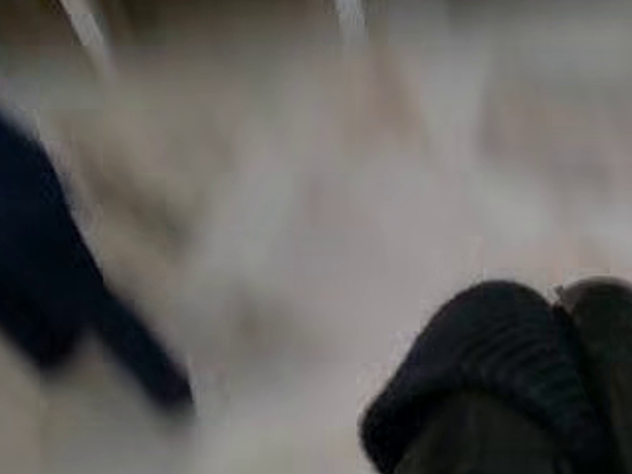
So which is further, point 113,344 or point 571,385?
Point 113,344 is more distant.
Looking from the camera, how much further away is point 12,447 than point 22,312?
Approximately 127 millimetres.
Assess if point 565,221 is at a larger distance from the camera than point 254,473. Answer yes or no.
yes
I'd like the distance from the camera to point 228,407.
It's about 903 millimetres away.
